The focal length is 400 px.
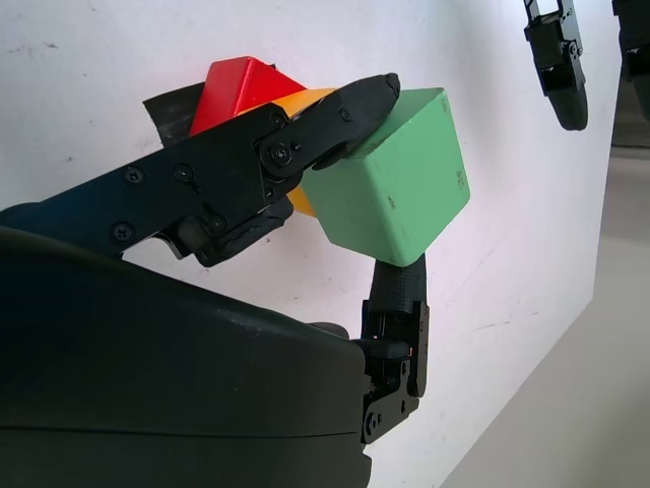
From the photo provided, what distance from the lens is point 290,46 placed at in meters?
0.252

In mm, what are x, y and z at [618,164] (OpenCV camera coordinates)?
(1242, -356, 1726)

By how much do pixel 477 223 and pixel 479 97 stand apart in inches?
5.42

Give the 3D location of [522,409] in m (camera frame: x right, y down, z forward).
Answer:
(0.458, 0.395, 0.959)

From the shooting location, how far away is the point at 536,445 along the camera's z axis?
2.928 ft

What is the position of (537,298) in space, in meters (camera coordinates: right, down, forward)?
(0.329, 0.085, 0.640)

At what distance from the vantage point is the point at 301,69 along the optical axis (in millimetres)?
261

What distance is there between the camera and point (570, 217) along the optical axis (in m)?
0.639

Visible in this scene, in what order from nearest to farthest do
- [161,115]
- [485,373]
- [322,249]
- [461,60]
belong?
[161,115]
[322,249]
[461,60]
[485,373]

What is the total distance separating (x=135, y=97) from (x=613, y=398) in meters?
1.164

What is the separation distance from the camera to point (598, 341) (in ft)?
3.514

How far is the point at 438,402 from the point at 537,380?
2.139ft

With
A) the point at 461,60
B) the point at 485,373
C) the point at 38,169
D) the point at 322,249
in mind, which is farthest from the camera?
the point at 485,373

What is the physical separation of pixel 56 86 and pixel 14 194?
53 millimetres

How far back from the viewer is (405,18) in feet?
1.009

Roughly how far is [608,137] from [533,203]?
10.21 inches

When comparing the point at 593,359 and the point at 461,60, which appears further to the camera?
the point at 593,359

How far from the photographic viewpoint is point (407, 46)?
1.039 feet

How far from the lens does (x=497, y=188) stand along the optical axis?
465 millimetres

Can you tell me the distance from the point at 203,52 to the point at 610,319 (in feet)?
4.200

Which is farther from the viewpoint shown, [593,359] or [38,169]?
[593,359]

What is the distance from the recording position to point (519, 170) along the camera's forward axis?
0.489 meters
